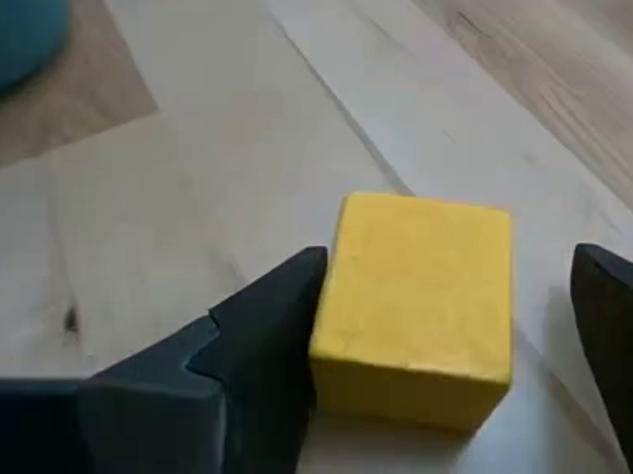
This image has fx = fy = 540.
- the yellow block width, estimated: 3.0 centimetres
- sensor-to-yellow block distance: 8.5 centimetres
